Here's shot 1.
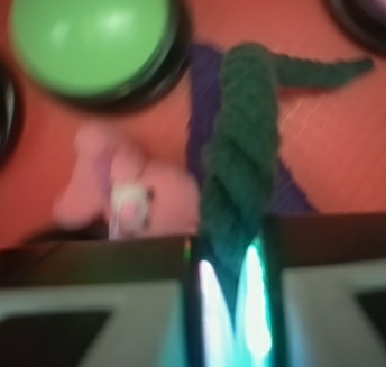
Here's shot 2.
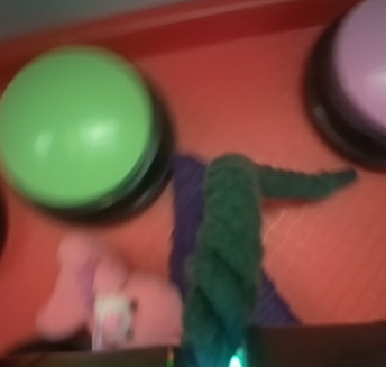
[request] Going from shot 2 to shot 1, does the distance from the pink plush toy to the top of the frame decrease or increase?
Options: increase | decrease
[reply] decrease
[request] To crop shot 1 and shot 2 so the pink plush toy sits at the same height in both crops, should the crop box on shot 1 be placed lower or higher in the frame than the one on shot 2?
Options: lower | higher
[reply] higher
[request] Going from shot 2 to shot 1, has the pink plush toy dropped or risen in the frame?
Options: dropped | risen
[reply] risen
